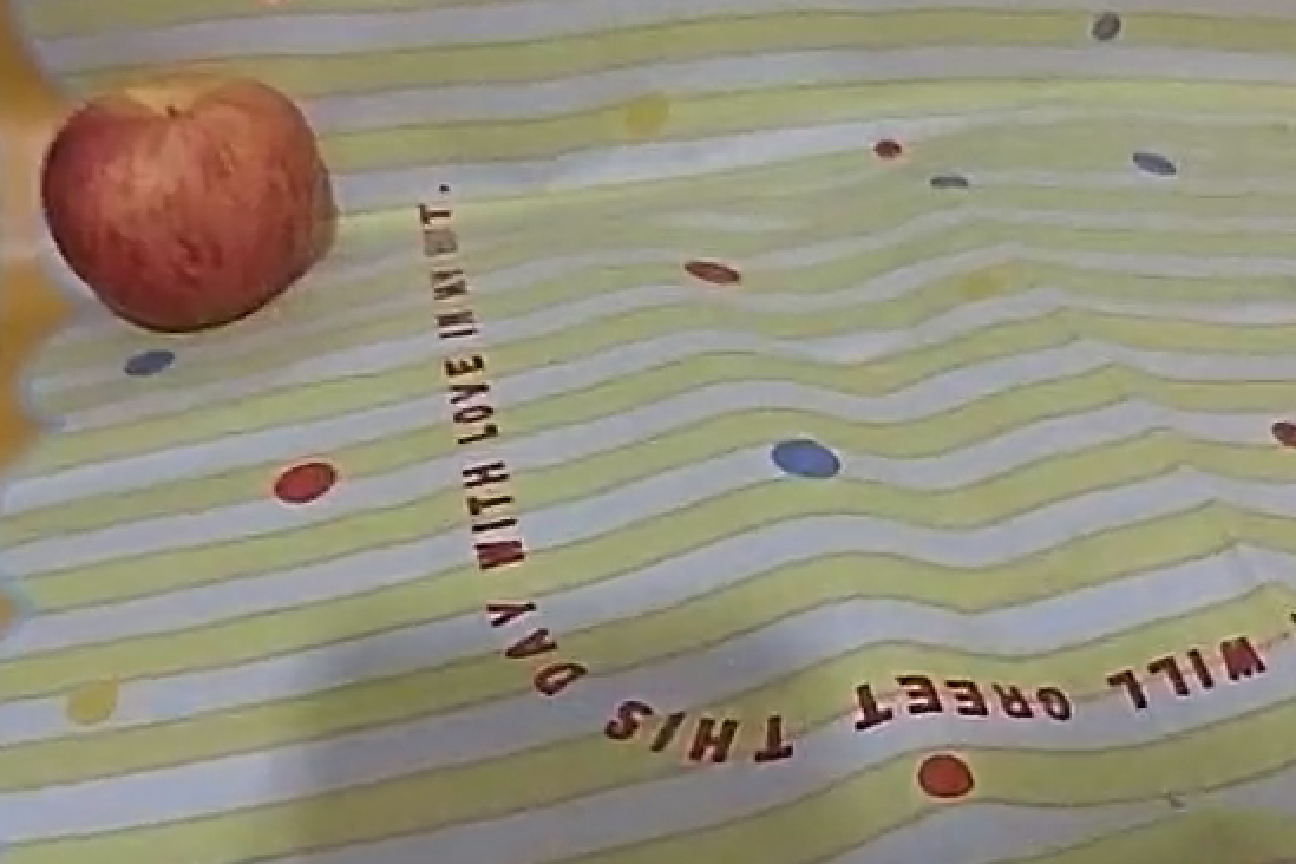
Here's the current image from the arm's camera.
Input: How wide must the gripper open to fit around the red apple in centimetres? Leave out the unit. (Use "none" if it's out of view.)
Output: 7.8
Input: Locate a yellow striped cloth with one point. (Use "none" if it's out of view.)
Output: x=766, y=381
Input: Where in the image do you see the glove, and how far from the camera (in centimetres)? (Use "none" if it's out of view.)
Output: none
